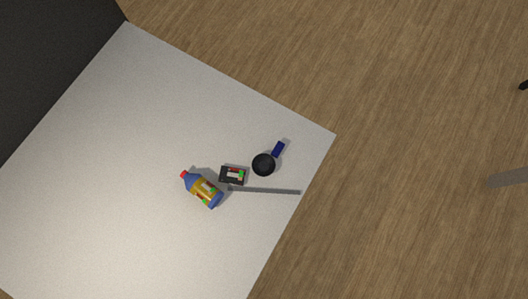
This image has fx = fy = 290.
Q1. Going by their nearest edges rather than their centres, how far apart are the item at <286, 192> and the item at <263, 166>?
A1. Approx. 0.042 m

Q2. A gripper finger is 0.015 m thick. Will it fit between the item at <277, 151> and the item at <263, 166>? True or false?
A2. False

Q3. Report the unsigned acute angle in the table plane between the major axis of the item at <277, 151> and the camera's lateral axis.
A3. Approx. 60 degrees

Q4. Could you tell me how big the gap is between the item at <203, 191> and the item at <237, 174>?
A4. Approx. 0.021 m

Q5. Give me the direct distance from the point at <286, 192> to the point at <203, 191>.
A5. Approx. 0.282 m

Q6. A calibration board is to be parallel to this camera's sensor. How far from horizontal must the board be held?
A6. Approx. 15 degrees

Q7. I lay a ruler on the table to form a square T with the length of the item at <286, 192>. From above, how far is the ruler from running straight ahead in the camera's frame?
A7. Approx. 3 degrees

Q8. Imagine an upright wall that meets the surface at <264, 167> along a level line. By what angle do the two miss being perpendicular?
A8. Approx. 1 degree

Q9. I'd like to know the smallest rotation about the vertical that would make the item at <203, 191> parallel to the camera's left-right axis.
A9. Approx. 37 degrees

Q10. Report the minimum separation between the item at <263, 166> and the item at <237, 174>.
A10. Approx. 0.023 m

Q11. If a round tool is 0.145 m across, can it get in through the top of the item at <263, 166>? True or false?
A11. False

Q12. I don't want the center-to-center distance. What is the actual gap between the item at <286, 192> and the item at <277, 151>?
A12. Approx. 0.111 m

